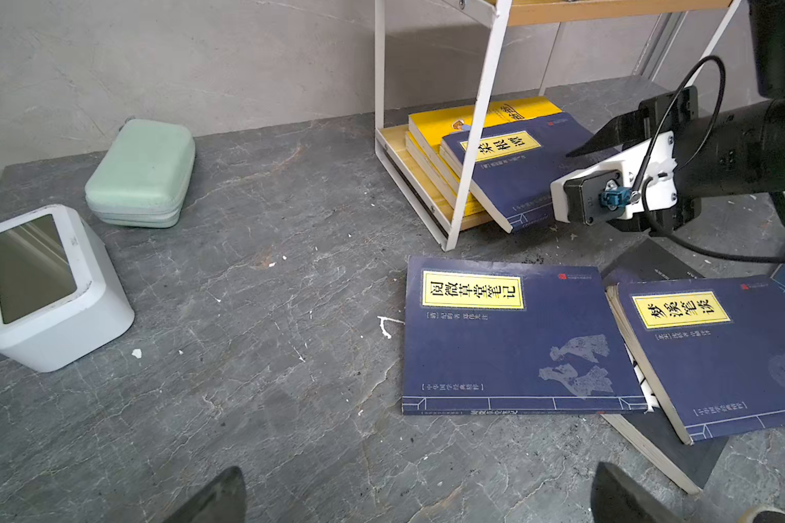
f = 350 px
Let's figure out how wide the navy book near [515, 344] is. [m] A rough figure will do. 0.13 m.
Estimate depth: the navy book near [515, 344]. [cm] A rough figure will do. 30 cm.
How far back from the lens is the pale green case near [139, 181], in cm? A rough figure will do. 35 cm.
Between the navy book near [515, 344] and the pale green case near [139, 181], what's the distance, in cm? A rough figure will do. 40 cm.
